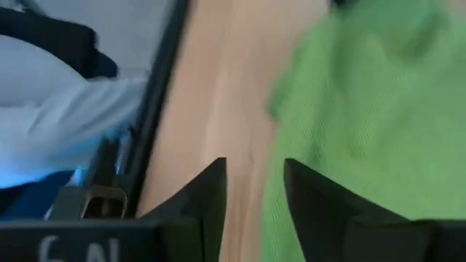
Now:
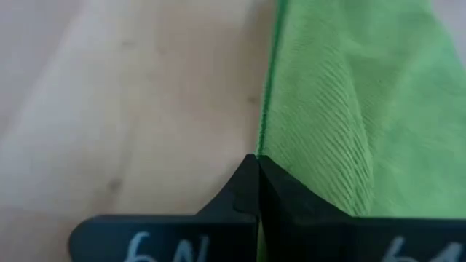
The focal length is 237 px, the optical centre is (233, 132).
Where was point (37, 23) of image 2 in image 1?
[207, 92]
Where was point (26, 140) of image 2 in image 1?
[216, 146]
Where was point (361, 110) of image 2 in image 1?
[399, 103]
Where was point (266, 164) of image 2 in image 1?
on the gripper
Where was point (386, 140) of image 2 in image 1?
[422, 121]
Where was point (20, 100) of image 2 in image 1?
[210, 129]
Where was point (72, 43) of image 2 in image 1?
[223, 98]
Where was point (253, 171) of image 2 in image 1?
on the gripper
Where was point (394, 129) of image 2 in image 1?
[430, 112]
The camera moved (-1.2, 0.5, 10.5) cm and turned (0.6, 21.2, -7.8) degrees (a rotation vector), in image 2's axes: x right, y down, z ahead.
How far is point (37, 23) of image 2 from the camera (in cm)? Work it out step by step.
Match in image 1: (207, 92)
Lens distortion: small
Corrected for the turn = (207, 92) rotated by (-0.6, -21.2, 7.8) degrees = (117, 80)
Shift in x = 117 − 37 = 80 px
Pixels from centre = 117 − 233 = -116 px
Depth = (focal length × move right − pixels from centre × move ahead) / shift = (237 × (-1.2) − (-116) × 10.5) / 80 = (-284.4 − (-1218)) / 80 = 933.6 / 80 = 11.7 cm
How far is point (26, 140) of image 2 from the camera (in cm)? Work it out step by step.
Match in image 1: (216, 146)
Lens distortion: small
Corrected for the turn = (216, 146) rotated by (-0.6, -21.2, 7.8) degrees = (119, 141)
Shift in x = 119 − 26 = 93 px
Pixels from centre = 119 − 233 = -114 px
Depth = (focal length × move right − pixels from centre × move ahead) / shift = (237 × (-1.2) − (-114) × 10.5) / 93 = (-284.4 − (-1197)) / 93 = 912.6 / 93 = 9.8 cm
